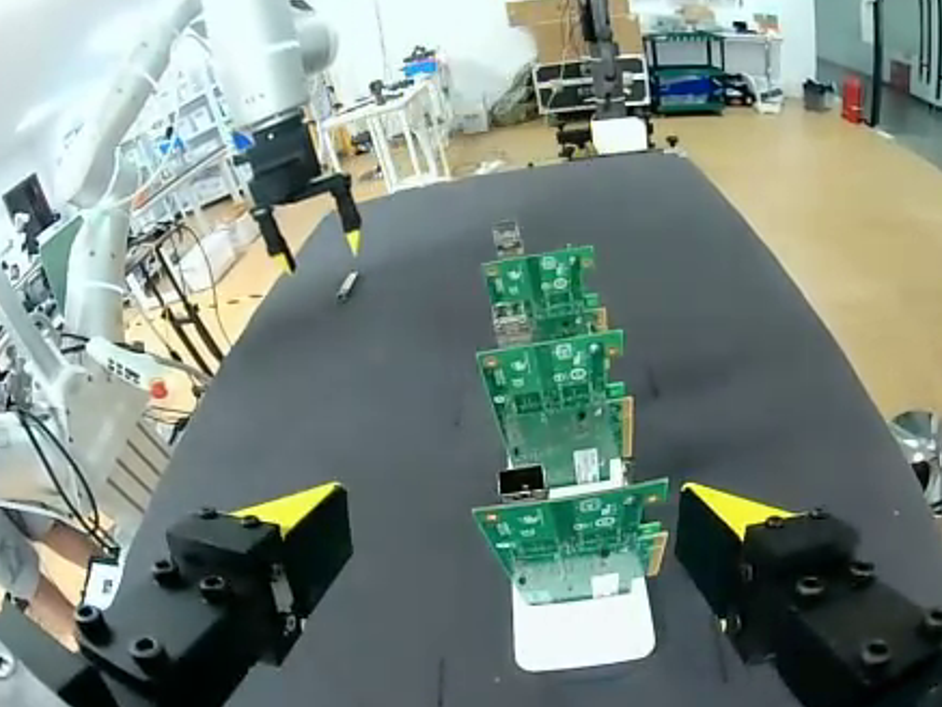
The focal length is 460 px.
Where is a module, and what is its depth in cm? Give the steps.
Position in the image: (565, 417)
Endpoints: (498, 422), (632, 401)
Span in the image = √((632 - 498)² + (422 - 401)²) = 136 px
Physical span ≈ 6.9 cm
Distance = focal length × physical span / span in the image = 460 × 6.9 / 136 = 23.3 cm
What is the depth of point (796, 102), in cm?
344.8
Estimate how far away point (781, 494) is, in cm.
25.8
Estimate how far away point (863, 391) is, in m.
0.303
